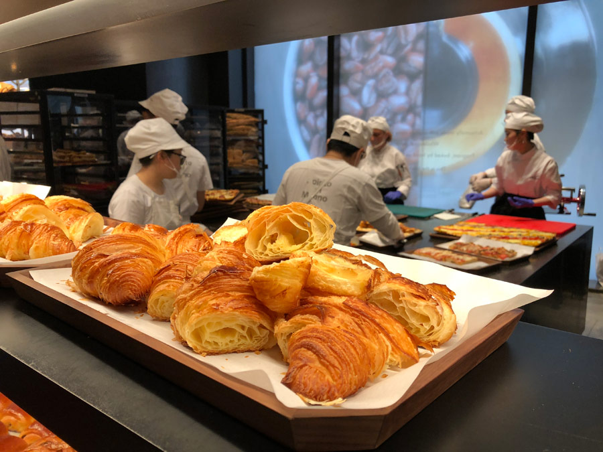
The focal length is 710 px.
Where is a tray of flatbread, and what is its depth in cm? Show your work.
Location: (496, 234)
Edge pixels: (433, 228), (555, 240)
Size in the image = sqrt((555 - 433)**2 + (240 - 228)**2) = 123 px
Real size ~ 53.8 cm
Distance from the camera = focal length * real size / size in the image = 710 * 53.8 / 123 = 310.6 cm
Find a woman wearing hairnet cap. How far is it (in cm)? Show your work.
Location: (151, 177)
Edge pixels: (143, 223), (159, 118)
Size in the image = sqrt((159 - 143)**2 + (223 - 118)**2) = 106 px
Real size ~ 46.4 cm
Distance from the camera = focal length * real size / size in the image = 710 * 46.4 / 106 = 310.8 cm
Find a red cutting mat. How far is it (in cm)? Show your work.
Location: (524, 223)
Edge pixels: (467, 220), (574, 228)
Size in the image = sqrt((574 - 467)**2 + (228 - 220)**2) = 107 px
Real size ~ 52.1 cm
Distance from the camera = focal length * real size / size in the image = 710 * 52.1 / 107 = 345.7 cm
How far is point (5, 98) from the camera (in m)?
3.501
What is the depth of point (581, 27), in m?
4.338
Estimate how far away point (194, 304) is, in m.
1.216
